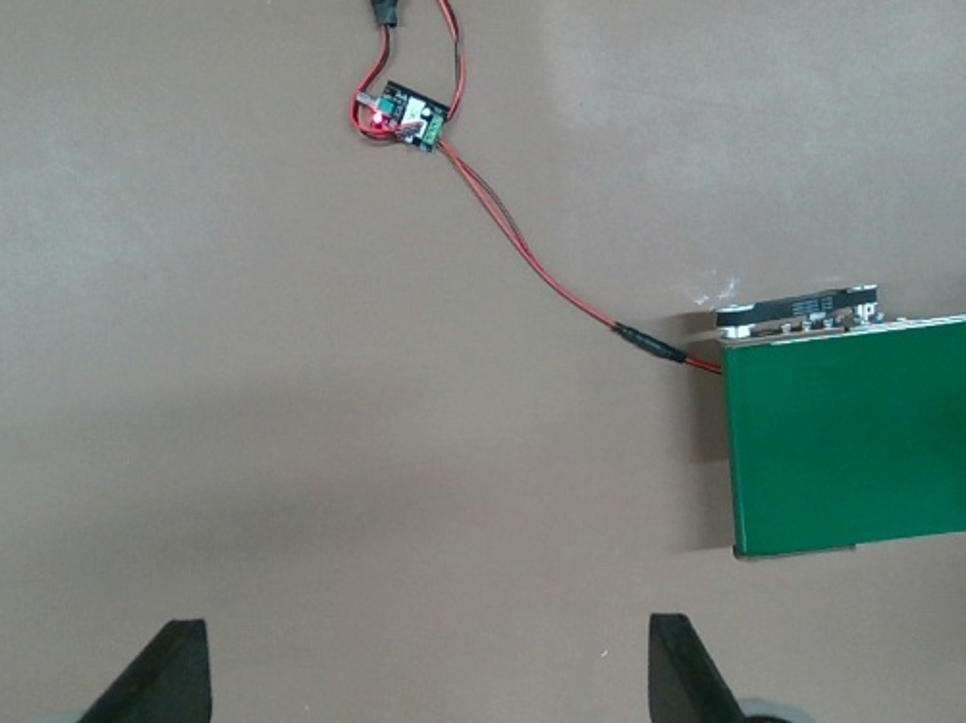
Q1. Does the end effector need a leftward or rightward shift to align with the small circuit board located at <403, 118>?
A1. That's left.

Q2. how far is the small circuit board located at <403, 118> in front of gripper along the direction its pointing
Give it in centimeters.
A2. I'd say 39cm.

